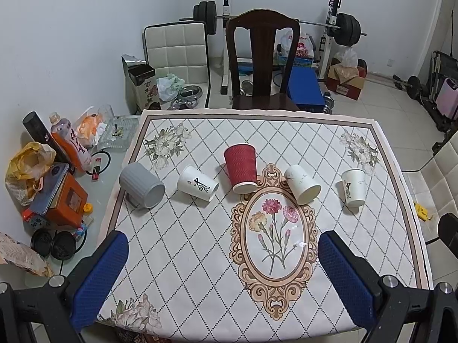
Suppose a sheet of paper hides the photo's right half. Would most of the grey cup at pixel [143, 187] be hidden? No
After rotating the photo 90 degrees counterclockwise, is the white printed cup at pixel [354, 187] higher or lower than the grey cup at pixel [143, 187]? Higher
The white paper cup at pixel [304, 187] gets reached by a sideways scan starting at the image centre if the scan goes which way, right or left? Right
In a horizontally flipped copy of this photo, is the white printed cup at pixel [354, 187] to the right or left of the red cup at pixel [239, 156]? Left
